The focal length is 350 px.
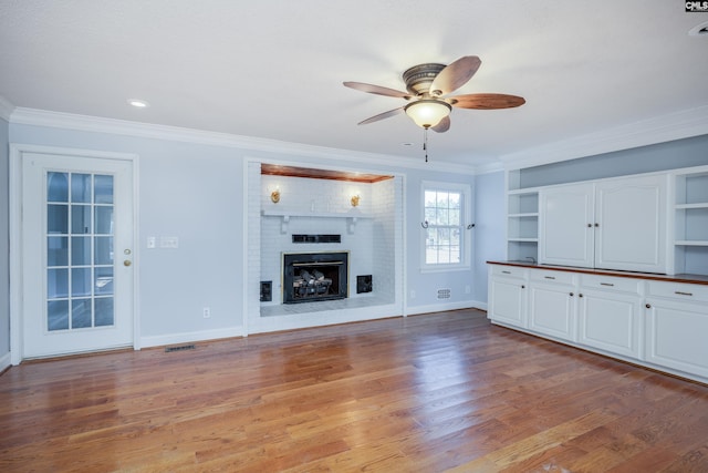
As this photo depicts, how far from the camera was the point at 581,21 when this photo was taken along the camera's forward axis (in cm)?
186

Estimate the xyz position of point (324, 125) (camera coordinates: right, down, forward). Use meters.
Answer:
(-0.31, -1.16, 3.67)

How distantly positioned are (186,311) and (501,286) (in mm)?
3985

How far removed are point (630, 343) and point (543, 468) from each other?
225cm

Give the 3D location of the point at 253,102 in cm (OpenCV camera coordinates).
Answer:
(-86, -116, 303)

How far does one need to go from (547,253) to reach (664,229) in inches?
48.9

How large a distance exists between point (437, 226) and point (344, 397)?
353 centimetres

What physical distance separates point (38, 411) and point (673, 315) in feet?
16.7

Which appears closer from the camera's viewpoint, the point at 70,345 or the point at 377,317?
the point at 70,345

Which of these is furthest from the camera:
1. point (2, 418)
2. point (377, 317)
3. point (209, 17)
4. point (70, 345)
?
point (377, 317)

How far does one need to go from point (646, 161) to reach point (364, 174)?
335 cm

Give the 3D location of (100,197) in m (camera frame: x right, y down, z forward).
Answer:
(-2.62, -0.40, 3.62)

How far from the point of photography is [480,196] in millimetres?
5809

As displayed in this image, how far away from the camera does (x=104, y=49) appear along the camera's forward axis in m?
2.16

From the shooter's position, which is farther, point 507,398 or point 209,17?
point 507,398

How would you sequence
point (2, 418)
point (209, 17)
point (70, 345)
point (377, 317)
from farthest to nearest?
point (377, 317)
point (70, 345)
point (2, 418)
point (209, 17)

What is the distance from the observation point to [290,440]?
2.13 meters

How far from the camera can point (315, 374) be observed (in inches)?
122

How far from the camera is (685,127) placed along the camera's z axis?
328 centimetres

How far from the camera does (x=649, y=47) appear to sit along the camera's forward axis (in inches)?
82.7

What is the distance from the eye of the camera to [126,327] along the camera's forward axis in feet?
12.2

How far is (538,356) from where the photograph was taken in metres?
3.63

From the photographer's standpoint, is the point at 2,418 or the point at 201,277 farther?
the point at 201,277
